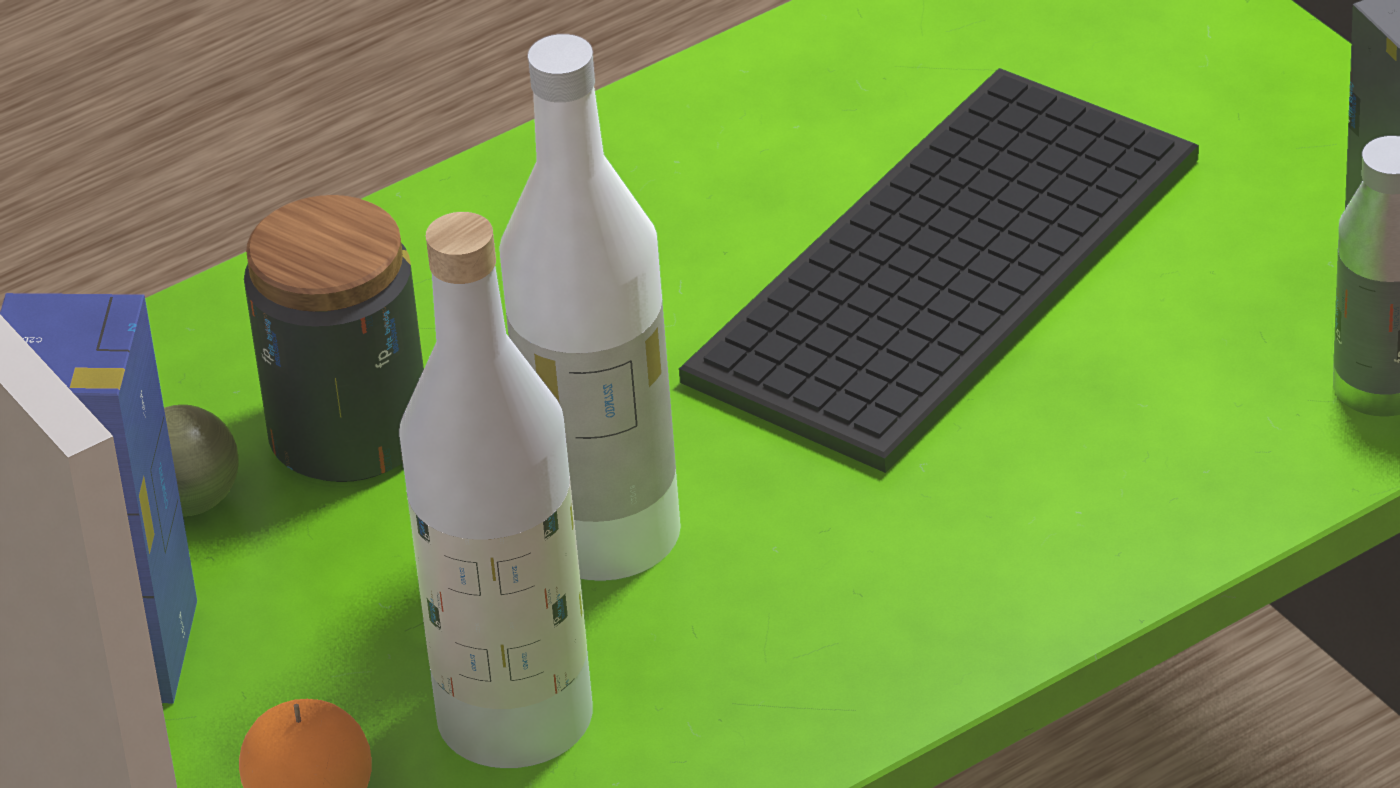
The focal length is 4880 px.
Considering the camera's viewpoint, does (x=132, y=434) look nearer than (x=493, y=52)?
Yes

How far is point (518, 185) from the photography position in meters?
2.677

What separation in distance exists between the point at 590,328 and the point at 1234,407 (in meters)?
0.374

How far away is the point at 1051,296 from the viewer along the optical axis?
8.420 feet

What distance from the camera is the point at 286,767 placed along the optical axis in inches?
89.78

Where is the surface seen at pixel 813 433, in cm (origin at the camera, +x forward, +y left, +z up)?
(249.8, -5.8, -2.0)

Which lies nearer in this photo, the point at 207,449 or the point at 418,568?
the point at 418,568

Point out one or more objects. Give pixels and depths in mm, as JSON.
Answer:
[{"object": "jar", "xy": [333, 335], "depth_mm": 2429}, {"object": "keyboard", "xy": [939, 268], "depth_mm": 2577}]

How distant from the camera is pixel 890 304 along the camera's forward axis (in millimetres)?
2557

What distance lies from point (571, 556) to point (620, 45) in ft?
5.248

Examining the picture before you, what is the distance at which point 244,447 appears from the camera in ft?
8.289

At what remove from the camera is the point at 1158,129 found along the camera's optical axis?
265.9 centimetres

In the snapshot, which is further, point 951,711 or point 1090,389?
point 1090,389

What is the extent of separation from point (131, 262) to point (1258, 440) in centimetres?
139.4

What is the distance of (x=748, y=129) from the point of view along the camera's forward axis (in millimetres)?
2702

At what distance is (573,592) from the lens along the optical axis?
90.49 inches

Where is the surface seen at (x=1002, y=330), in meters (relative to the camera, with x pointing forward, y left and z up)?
(2.541, -0.157, 0.033)

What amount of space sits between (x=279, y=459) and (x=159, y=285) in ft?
3.834
